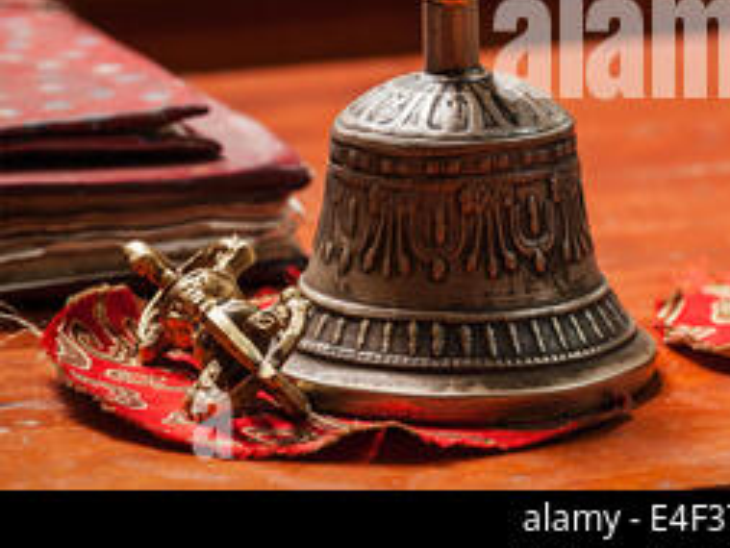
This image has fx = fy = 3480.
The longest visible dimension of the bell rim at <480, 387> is 3.4 in.
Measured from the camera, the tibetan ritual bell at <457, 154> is 32.3 in away.
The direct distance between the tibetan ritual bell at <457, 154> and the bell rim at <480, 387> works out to 2.2 in.
